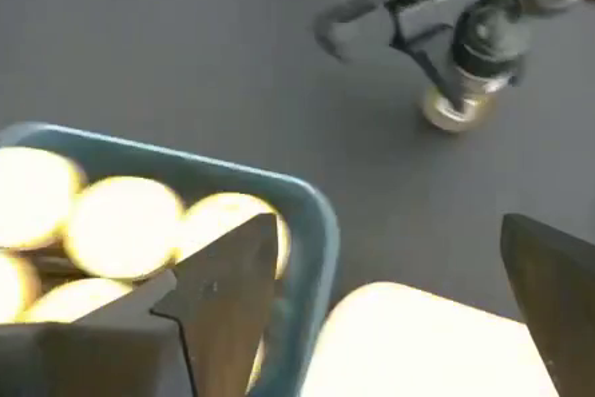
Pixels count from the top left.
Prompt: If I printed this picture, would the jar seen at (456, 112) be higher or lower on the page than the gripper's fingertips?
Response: The jar seen at (456, 112) is higher in the picture.

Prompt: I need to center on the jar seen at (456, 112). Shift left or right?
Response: My answer: right.

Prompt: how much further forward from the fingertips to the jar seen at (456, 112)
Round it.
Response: Roughly 0.23 m ahead of the tips.

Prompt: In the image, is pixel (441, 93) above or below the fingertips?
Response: In the image, pixel (441, 93) is above the fingertips.

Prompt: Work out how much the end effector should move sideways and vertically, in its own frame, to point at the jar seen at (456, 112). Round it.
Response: The gripper should go 0.07 m right and 0.03 m down.

